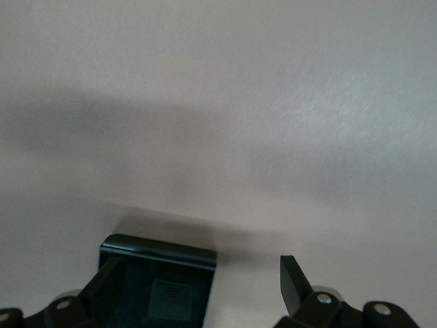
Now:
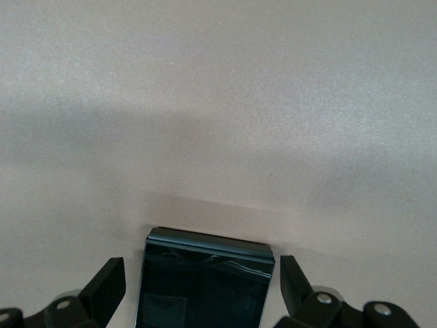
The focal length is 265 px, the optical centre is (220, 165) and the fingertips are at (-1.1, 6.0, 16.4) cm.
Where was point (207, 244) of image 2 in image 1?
[157, 251]
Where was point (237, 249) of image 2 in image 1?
[184, 255]
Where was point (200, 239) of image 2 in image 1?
[152, 246]
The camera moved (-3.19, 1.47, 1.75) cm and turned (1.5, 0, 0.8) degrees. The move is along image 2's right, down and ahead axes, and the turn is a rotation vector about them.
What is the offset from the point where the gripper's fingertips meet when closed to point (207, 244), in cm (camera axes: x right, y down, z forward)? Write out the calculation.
In image 1: (157, 251)
Lens distortion: small
Corrected for the turn = (157, 251) rotated by (-1.5, 0, -0.8) degrees = (158, 260)
Parallax in x = 158 − 207 = -49 px
Pixels from centre = 158 − 220 = -62 px
Depth = (focal length × move right − pixels from centre × move ahead) ÷ parallax = (265 × (-3.19) − (-62) × 1.75) ÷ (-49) = (-845.35 − (-108.5)) ÷ (-49) = -736.85 ÷ (-49) = 15.0 cm
Right of the camera = (x − centre x) × depth ÷ focal length = (207 − 220) × 15.0 ÷ 265 = -0.7 cm
Down from the camera = (y − centre y) × depth ÷ focal length = (244 − 165) × 15.0 ÷ 265 = 4.5 cm
From the fingertips = (right, down, depth) − fingertips = (-0.7, 4.5, 15.0) − (-1.1, 6.0, 16.4) = (0.4, -1.5, -1.4) cm
If I closed now, would that point be between the fingertips? maybe
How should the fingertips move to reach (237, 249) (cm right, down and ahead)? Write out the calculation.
In image 1: (184, 255)
Lens distortion: small
Corrected for the turn = (184, 255) rotated by (-1.5, 0, -0.8) degrees = (185, 263)
Parallax in x = 185 − 237 = -52 px
Pixels from centre = 185 − 220 = -35 px
Depth = (focal length × move right − pixels from centre × move ahead) ÷ parallax = (265 × (-3.19) − (-35) × 1.75) ÷ (-52) = (-845.35 − (-61.25)) ÷ (-52) = -784.1 ÷ (-52) = 15.1 cm
Right of the camera = (x − centre x) × depth ÷ focal length = (237 − 220) × 15.1 ÷ 265 = 1.0 cm
Down from the camera = (y − centre y) × depth ÷ focal length = (249 − 165) × 15.1 ÷ 265 = 4.8 cm
From the fingertips = (right, down, depth) − fingertips = (1.0, 4.8, 15.1) − (-1.1, 6.0, 16.4) = (2.1, -1.2, -1.3) cm
If I closed now, would that point be between the fingertips? maybe
